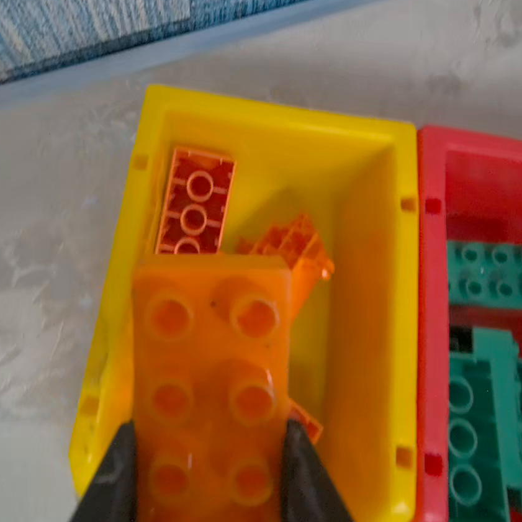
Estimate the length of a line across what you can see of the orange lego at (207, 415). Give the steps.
Real span ≈ 3.1 cm
Endpoints: (131, 415), (288, 415)
Span in the image = 288 - 131 = 157 px
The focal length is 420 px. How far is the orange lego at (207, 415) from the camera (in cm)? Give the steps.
Distance from the camera = focal length · real span / span in the image = 420 · 3.1 / 157 = 8.3 cm
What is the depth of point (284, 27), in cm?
28.7
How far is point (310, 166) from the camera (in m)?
0.206
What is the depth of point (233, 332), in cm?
8.1
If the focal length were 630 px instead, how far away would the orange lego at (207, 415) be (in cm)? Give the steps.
Distance from the camera = focal length · real span / span in the image = 630 · 3.1 / 157 = 12.4 cm
